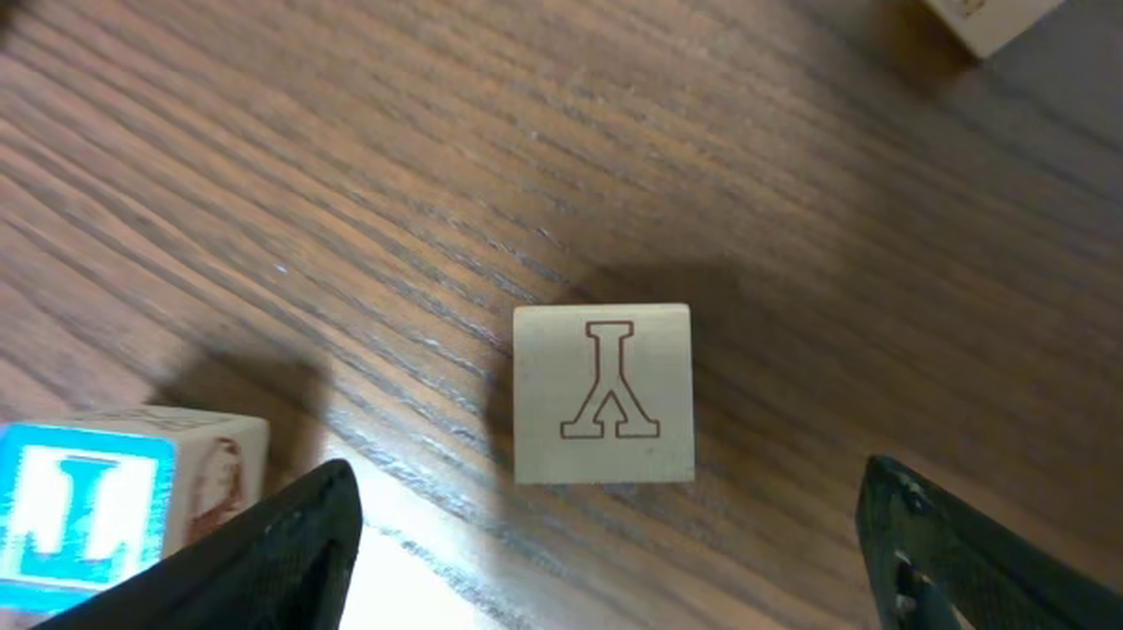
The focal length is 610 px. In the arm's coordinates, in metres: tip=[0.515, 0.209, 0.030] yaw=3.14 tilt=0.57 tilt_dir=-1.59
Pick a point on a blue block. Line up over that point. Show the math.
Blue block: at (85, 478)
Where the gripper would land: (596, 504)
Gap right in the picture ~ -0.086 m
Gap up in the picture ~ 0.004 m
Picture right, in the arm's axes = (cos(yaw), sin(yaw)) = (cos(3.14), sin(3.14)) = (-1.000, 0.002)
Picture up, in the arm's axes = (-sin(yaw), cos(yaw)) = (-0.002, -1.000)
Move = gap right * picture right + gap up * picture up = -0.086 * (-1.000, 0.002) + 0.004 * (-0.002, -1.000) = (0.086, -0.004) m
New position = tip + move = (0.515, 0.209) + (0.086, -0.004) = (0.601, 0.205) m
Distance to move = sqrt(0.086**2 + (-0.004)**2) = 0.086 m
Lined up before moving (within 0.02 m)? 0.086 >= 0.02, so no
